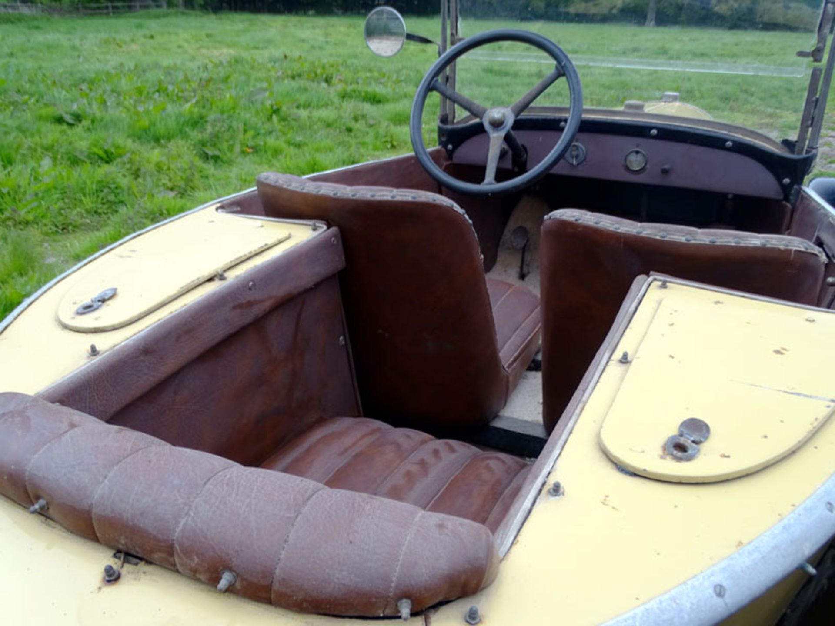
Depth to the steering wheel spoke @ (536, 92), please. (in meters) Number only.
2.44
Depth reading at the brown leather seat @ (630, 254)? (in meters) Number only.
1.78
I'm wondering whether the steering wheel spoke @ (536, 92) is less wide than 0.04 m.
yes
0.96 m: is the steering wheel wider than that?
no
ok so the seat cushion @ (406, 467) and the steering wheel, which one is further away from the camera in this shot
steering wheel
